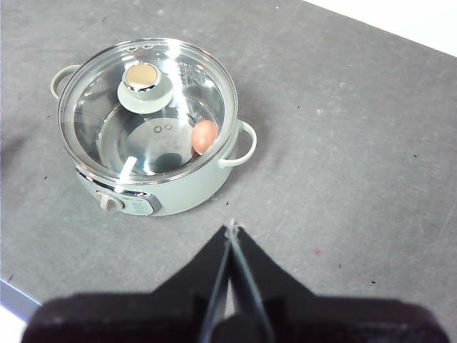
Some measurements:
Determine the physical width of the lid @ column 146, row 107. (in cm)
=> ~23.3 cm.
I'm curious how wide the pot @ column 178, row 194 is. (in cm)
=> ~22.4 cm.
Of the egg @ column 205, row 134 and the lid @ column 146, row 107, which one is farther from the camera?
=> The egg.
